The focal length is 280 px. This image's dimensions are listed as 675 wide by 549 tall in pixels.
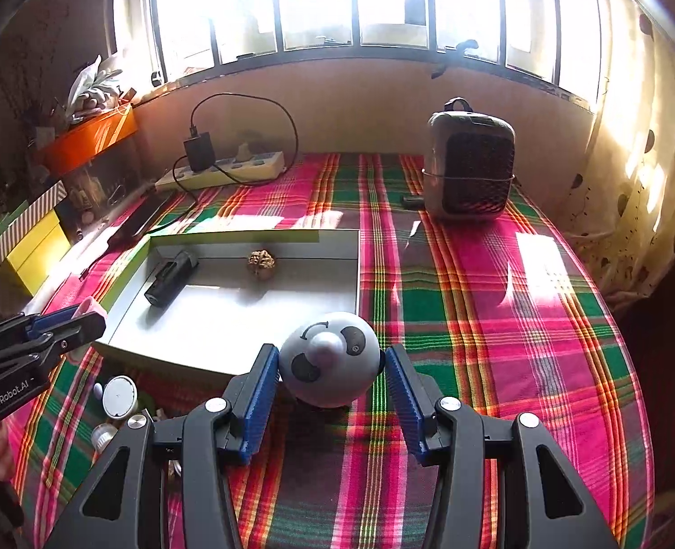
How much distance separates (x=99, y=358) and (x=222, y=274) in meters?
0.163

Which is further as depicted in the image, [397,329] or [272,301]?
[272,301]

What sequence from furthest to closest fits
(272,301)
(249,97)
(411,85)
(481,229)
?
(249,97)
(411,85)
(481,229)
(272,301)

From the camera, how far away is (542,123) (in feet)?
1.270

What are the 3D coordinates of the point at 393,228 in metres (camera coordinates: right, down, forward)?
(0.064, -0.053, 0.310)

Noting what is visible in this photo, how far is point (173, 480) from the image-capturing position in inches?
4.75

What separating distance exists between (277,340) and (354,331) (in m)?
0.110

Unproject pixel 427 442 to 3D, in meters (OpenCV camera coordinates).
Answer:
(0.026, 0.047, 0.065)

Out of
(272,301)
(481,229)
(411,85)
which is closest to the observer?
(272,301)

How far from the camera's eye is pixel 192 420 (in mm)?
65

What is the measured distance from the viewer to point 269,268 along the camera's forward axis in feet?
0.805

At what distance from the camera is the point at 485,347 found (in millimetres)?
191

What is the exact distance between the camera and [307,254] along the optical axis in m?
0.269

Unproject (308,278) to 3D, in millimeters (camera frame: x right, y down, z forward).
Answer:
(-26, 3, 254)

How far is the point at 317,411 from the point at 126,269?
240 mm

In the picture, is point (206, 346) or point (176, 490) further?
point (206, 346)

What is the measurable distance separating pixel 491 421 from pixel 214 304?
233 mm

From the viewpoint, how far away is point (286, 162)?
0.488 m

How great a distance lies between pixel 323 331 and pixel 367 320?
110 millimetres

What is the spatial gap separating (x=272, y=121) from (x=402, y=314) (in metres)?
0.463

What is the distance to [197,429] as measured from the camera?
0.061 meters

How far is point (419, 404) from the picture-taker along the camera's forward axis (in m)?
0.076
